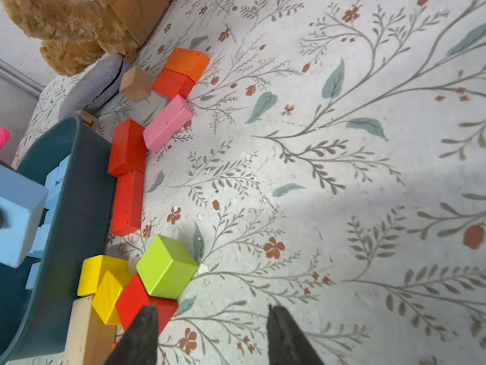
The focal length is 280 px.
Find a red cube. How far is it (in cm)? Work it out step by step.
Pixel: (127, 151)
Edges: (125, 173), (133, 121)
Apparent span = √((133 − 125)² + (173 − 121)²) = 53 px
Actual span ≈ 6.1 cm
Depth = focal length × actual span ÷ apparent span = 280 × 6.1 ÷ 53 = 32.2 cm
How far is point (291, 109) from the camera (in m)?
0.23
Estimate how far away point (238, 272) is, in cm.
19.9
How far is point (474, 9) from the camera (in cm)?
17.1
